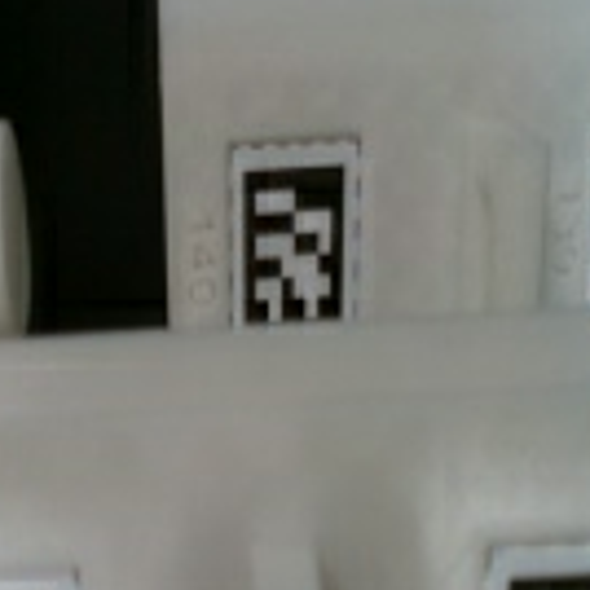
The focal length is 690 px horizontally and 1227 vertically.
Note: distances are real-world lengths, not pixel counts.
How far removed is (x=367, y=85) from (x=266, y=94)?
0.064 feet

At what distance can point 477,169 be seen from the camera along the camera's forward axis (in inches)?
5.33

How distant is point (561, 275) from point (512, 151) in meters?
0.029

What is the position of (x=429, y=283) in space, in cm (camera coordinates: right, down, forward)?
(2.7, -0.1, 14.3)

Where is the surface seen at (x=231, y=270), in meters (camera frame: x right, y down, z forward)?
(-0.012, -0.003, 0.135)

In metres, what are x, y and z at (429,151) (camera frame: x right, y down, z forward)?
(0.026, -0.016, 0.139)

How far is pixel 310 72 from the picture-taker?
0.434 feet

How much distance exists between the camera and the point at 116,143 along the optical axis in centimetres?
13.9

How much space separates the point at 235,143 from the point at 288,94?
1.1cm

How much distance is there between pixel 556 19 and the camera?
0.140 metres

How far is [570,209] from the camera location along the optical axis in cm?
14.7

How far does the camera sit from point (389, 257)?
5.53 inches

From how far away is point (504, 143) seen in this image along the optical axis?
0.428ft

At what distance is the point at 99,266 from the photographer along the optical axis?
5.58 inches

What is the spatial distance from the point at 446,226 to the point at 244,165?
0.136 feet

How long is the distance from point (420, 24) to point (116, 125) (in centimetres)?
6.0

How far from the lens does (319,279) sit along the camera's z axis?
0.454ft

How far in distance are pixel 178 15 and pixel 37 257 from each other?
4.2 cm
